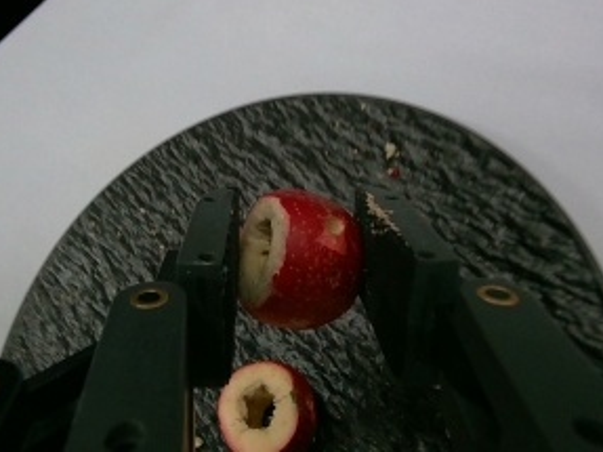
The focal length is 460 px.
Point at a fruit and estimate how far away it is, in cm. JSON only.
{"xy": [301, 253], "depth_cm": 9.2}
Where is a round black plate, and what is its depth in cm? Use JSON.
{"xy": [305, 141], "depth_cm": 19.0}
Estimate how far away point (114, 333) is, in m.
0.063
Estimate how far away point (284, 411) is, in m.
0.125
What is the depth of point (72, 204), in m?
0.259
